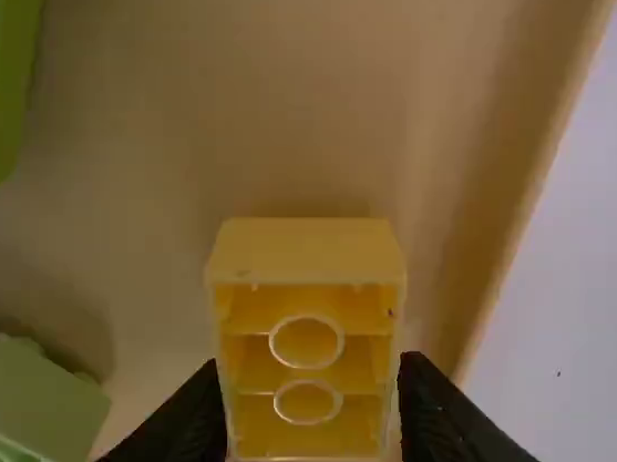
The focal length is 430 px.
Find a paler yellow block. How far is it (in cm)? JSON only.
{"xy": [308, 291], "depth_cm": 7.1}
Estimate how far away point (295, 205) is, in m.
0.087
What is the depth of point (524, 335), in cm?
10.8
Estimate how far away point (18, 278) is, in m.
0.097
